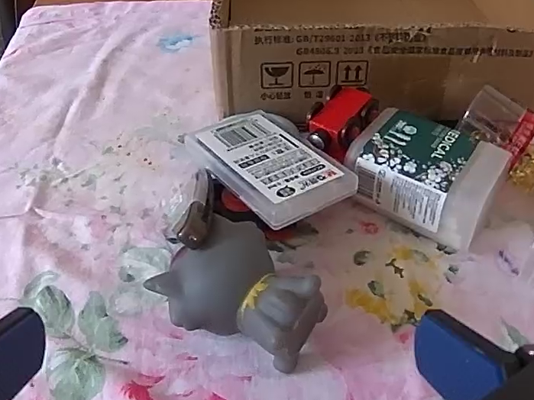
the red car at (341, 117) width estimate (centimetres)	2.9
the grey toy at (237, 289) distance to camera (centimetres)	24.0
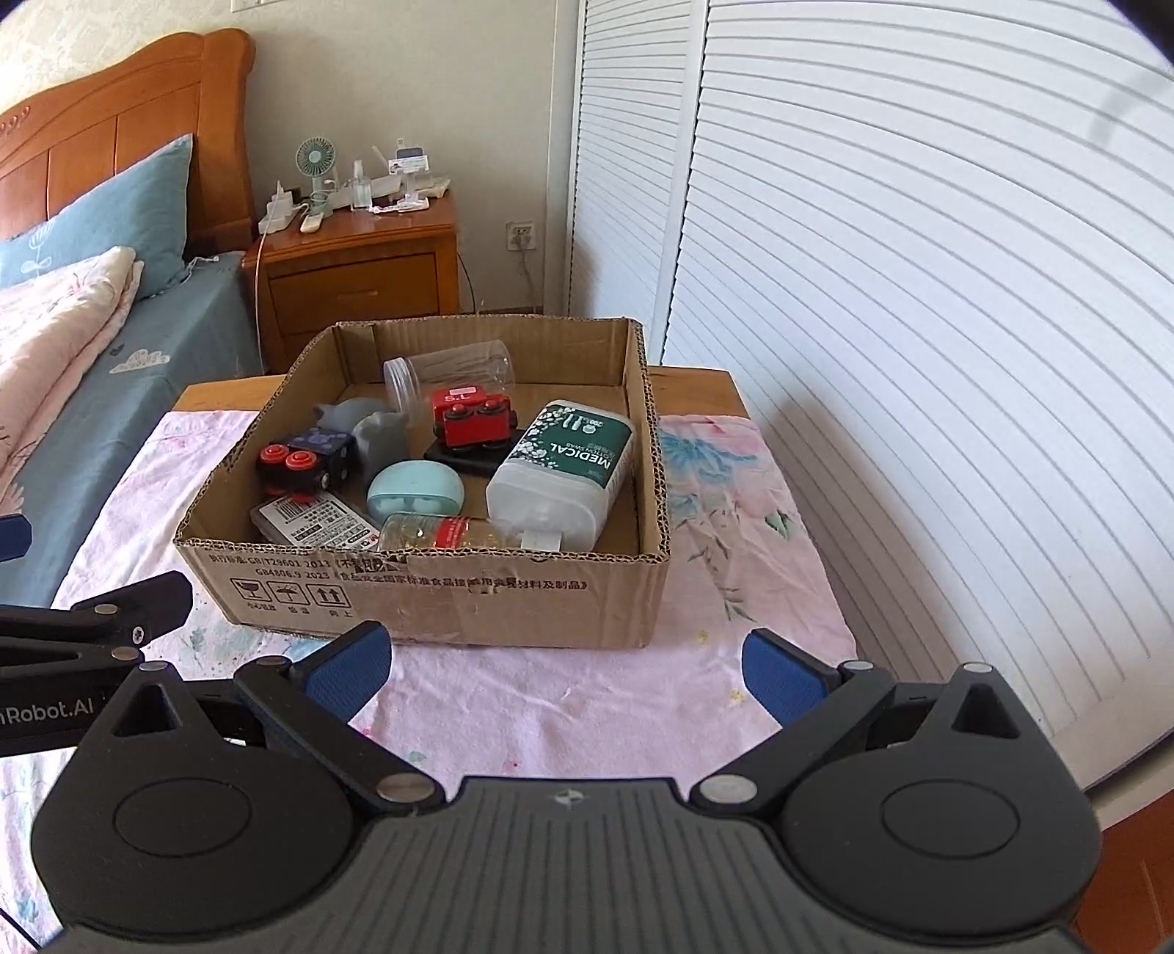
the small red-banded bottle at (447, 531) distance to camera (centimetres)	26.4
